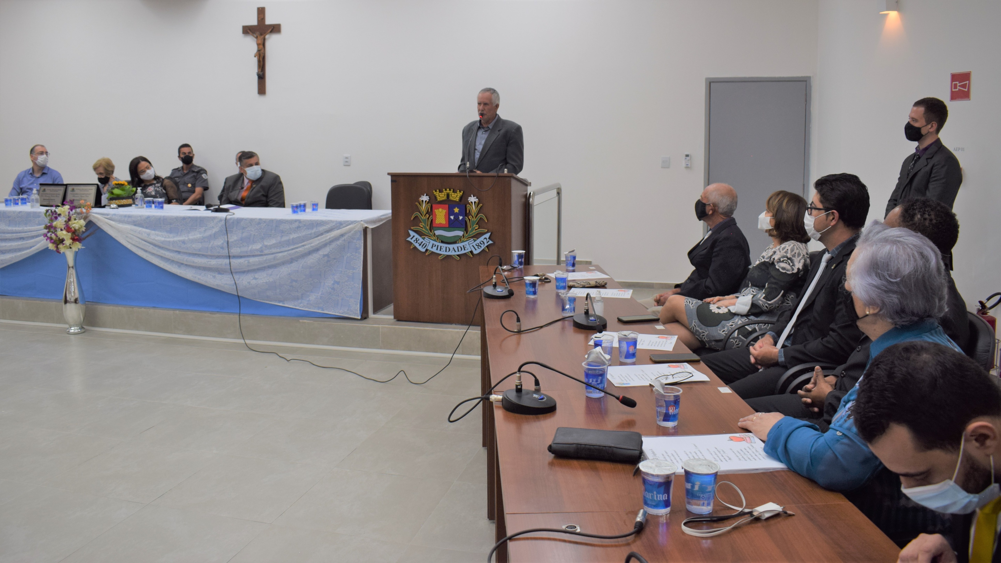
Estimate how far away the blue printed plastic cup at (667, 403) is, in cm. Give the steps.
Opposite edges: (667, 385), (667, 426)
Real span ~ 9.6 cm
Span in the image = 426 - 385 = 41 px
Focal length ~ 650 px
Depth = focal length * real span / span in the image = 650 * 9.6 / 41 = 152.2 cm
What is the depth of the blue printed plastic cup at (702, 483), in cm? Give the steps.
Opposite edges: (700, 458), (700, 514)
Real span ~ 9.6 cm
Span in the image = 514 - 458 = 56 px
Depth = focal length * real span / span in the image = 650 * 9.6 / 56 = 111.4 cm
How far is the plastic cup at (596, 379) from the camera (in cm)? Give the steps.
Opposite edges: (595, 362), (595, 398)
Real span ~ 9.4 cm
Span in the image = 398 - 362 = 36 px
Depth = focal length * real span / span in the image = 650 * 9.4 / 36 = 169.7 cm
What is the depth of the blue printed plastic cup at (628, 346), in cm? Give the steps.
Opposite edges: (627, 330), (627, 362)
Real span ~ 9.9 cm
Span in the image = 362 - 330 = 32 px
Depth = focal length * real span / span in the image = 650 * 9.9 / 32 = 201.1 cm
